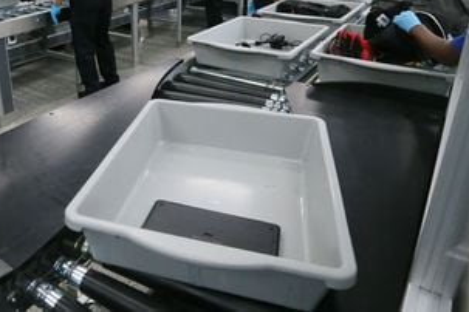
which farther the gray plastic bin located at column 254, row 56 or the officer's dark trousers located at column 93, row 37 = officer's dark trousers
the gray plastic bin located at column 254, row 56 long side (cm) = 55
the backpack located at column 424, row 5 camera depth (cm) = 221
